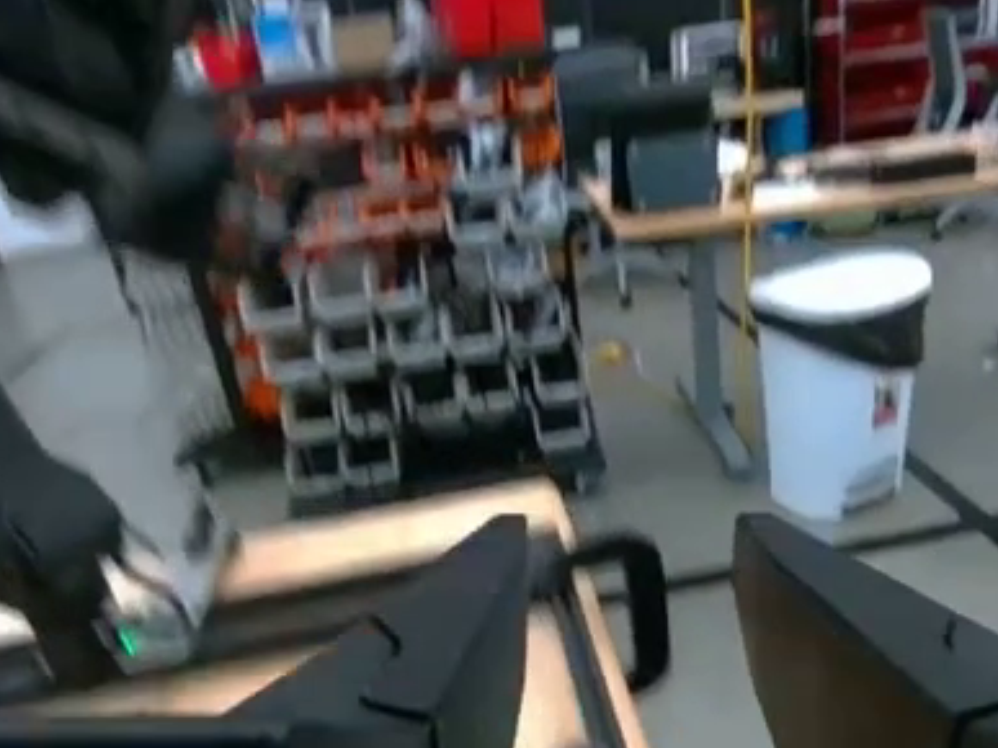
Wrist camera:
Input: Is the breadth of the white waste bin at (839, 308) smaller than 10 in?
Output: No.
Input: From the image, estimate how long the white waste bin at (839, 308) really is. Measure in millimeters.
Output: 658
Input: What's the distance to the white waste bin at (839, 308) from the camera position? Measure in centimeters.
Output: 193.9
